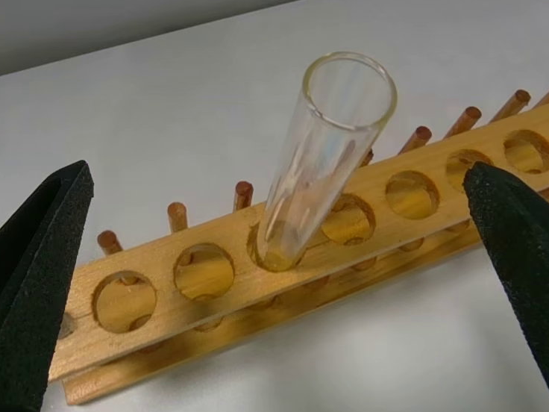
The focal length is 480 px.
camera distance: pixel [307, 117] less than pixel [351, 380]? yes
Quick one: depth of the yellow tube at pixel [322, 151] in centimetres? 9.7 cm
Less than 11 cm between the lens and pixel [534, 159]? no
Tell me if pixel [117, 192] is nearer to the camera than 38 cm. yes
